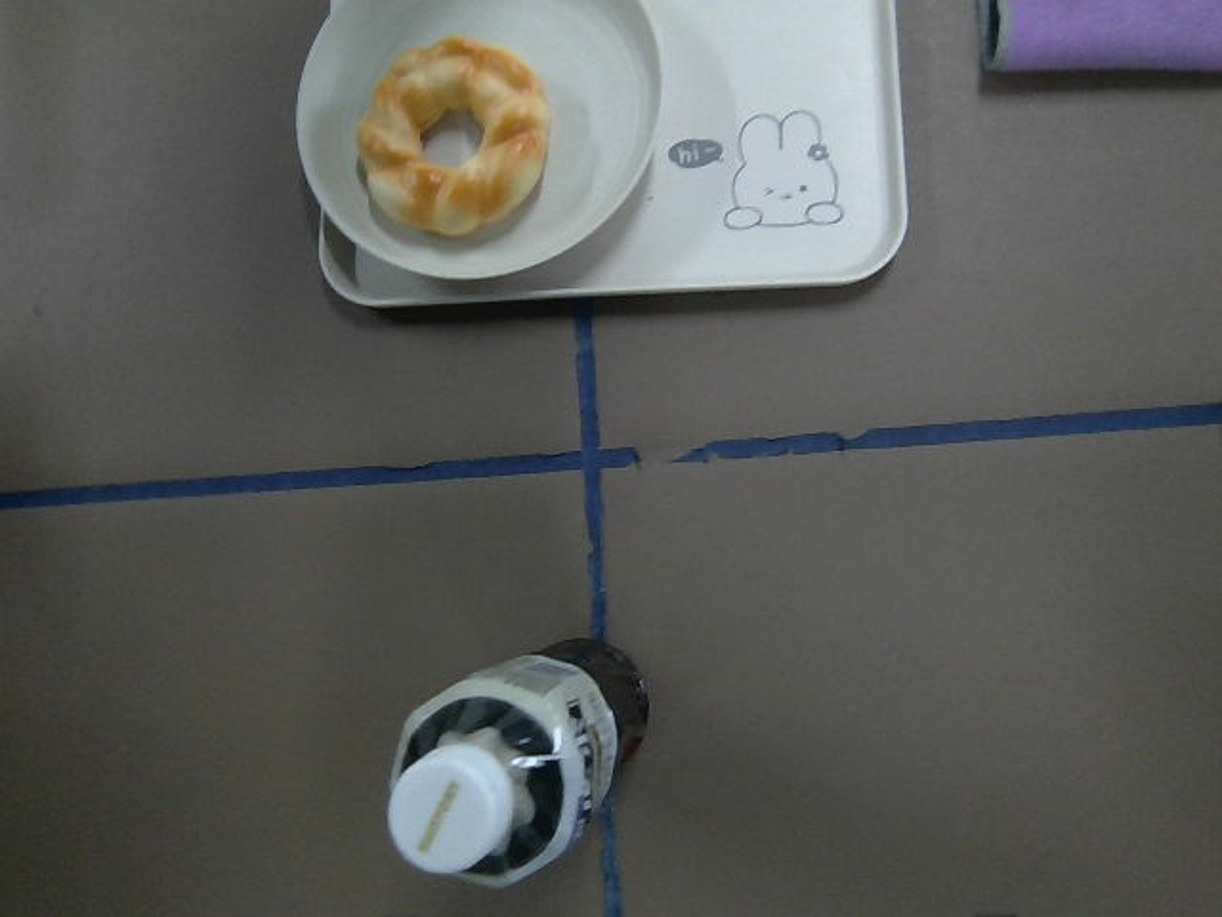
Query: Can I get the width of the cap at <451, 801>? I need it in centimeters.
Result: 3.4 cm.
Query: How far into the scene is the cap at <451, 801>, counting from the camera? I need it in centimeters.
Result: 23.2 cm.
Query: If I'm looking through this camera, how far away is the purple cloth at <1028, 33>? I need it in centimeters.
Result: 43.1 cm.
